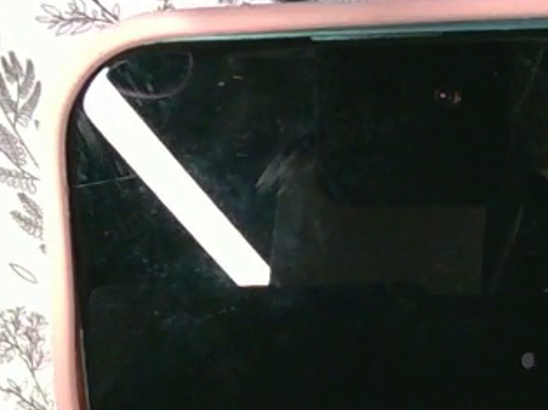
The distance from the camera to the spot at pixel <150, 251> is 3.3 inches.
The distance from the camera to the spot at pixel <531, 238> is 3.2 inches.
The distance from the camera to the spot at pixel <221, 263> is 3.3 inches.
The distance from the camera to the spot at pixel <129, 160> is 3.3 inches.
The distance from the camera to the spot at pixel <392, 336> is 3.3 inches.
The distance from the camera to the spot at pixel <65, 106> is 3.3 inches.
